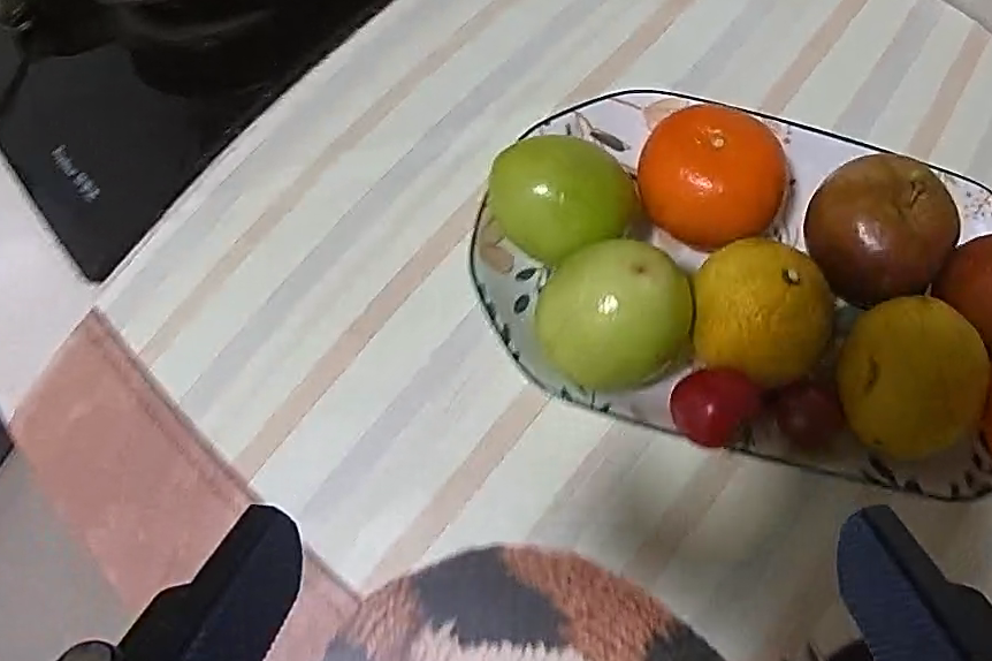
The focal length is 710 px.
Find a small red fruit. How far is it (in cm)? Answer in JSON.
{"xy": [710, 403], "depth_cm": 24.1}
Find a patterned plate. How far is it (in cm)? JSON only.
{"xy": [505, 279], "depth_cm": 29.5}
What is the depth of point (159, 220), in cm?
34.2
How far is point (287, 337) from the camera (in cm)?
31.2
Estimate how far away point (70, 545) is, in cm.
101.4
